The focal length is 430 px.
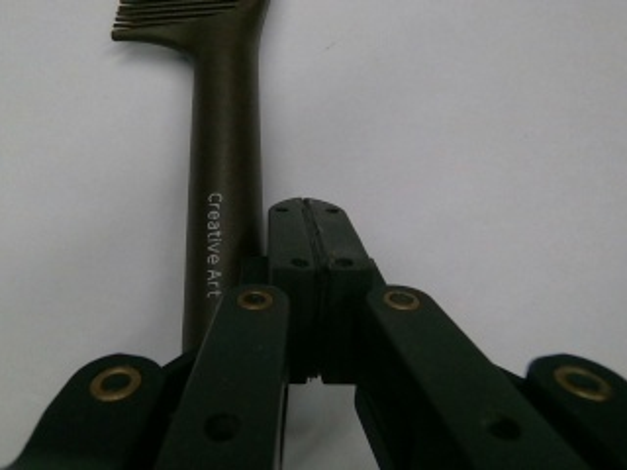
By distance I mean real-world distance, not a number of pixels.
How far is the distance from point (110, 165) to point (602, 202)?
14.3 centimetres

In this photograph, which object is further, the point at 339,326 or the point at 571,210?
the point at 571,210

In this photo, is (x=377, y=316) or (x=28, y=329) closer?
(x=377, y=316)

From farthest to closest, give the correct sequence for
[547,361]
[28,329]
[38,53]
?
[38,53], [28,329], [547,361]

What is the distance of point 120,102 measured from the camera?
12.3 centimetres

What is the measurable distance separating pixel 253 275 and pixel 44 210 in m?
0.068

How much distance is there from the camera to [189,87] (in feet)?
0.420

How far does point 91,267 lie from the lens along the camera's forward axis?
10.6 cm

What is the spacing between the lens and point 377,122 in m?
0.132

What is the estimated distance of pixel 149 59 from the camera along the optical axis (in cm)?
13.0

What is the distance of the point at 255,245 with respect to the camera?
0.096m

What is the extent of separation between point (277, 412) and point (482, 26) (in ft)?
0.494

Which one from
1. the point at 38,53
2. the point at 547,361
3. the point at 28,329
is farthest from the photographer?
the point at 38,53

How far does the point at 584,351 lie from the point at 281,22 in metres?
0.132

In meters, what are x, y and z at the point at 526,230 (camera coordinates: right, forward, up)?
(0.060, 0.126, 0.001)

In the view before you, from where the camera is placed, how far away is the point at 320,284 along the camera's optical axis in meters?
0.077

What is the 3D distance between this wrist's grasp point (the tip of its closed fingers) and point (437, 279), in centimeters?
3.5

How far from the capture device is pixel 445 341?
0.062 metres

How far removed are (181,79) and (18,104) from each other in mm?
49

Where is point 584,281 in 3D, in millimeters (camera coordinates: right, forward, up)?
(74, 123, -13)

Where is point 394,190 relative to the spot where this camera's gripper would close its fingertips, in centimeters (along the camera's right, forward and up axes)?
(2.4, 1.3, 1.5)

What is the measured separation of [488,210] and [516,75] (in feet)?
0.168

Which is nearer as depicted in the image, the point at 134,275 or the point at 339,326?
the point at 339,326

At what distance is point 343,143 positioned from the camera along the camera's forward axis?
0.420 feet

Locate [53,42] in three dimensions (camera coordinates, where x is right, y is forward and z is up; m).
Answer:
(-0.083, 0.128, 0.062)

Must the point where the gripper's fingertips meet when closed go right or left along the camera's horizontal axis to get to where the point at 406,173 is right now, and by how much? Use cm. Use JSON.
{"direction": "right", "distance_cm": 2.7}

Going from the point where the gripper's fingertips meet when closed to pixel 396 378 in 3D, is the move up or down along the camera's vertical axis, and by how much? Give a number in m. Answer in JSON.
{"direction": "down", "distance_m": 0.018}
